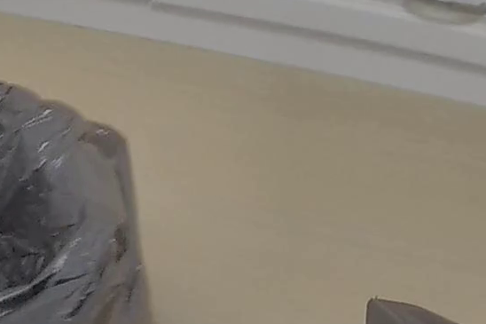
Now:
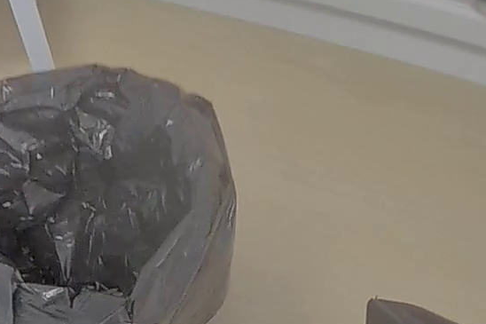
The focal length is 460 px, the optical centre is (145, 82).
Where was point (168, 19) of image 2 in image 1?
[69, 43]
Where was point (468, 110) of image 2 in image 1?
[406, 121]
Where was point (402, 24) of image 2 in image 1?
[326, 32]
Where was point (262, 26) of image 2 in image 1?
[173, 45]
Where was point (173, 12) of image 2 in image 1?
[75, 36]
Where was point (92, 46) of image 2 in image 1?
out of view
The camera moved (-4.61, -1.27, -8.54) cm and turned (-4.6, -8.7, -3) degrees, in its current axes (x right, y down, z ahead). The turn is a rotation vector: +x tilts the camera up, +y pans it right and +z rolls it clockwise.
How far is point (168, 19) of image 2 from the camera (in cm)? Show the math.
Same point in image 1: (69, 43)
Lens distortion: small
Corrected for the turn = (69, 43) rotated by (4.6, 8.7, 3) degrees = (142, 4)
Shift in x = 142 − 168 = -26 px
Pixels from centre = 142 − 145 = -3 px
Depth = (focal length × move right − pixels from centre × move ahead) / shift = (460 × (-4.61) − (-3) × (-8.54)) / (-26) = (-2120.6 − 25.62) / (-26) = -2146.22 / (-26) = 82.5 cm
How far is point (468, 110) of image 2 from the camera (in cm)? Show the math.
Same point in image 1: (406, 121)
Lens distortion: too large to triangulate
Depth ≈ 62.3 cm
